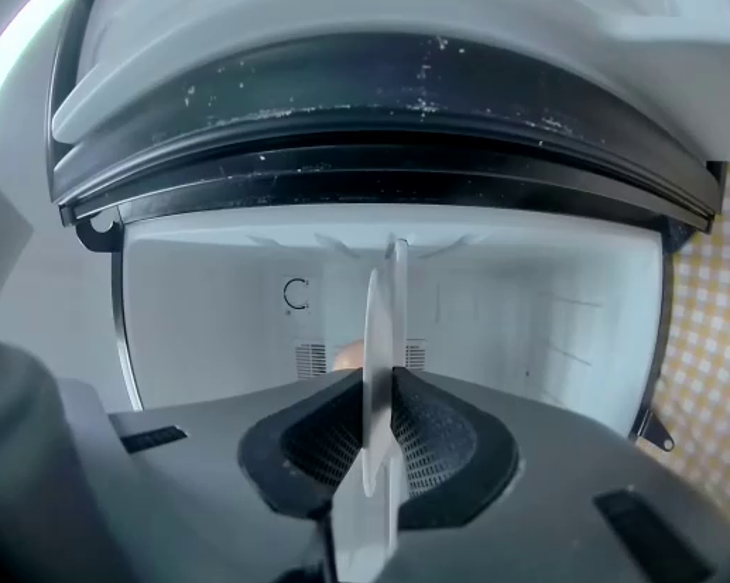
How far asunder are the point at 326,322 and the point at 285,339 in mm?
72

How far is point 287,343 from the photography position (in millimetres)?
323

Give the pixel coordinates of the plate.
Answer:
[384,326]

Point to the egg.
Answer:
[345,357]

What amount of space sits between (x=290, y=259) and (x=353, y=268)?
95 mm

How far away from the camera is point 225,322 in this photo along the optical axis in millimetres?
218

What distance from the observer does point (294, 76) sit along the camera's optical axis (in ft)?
0.110

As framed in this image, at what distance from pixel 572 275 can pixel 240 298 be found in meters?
0.389

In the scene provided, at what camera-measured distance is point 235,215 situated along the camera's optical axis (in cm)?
9.8

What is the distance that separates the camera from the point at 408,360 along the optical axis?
0.314 m

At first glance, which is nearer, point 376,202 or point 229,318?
point 376,202

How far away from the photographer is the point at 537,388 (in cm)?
23.5

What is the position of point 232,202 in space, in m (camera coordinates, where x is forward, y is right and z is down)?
(0.096, -0.069, -0.044)

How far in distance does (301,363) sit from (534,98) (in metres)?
0.364

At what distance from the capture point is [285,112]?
39 mm

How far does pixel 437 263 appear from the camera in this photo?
298 millimetres

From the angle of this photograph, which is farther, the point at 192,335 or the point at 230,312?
the point at 230,312

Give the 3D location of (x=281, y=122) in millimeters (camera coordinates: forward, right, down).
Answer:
(40, -21, -40)

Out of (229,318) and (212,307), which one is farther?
(229,318)
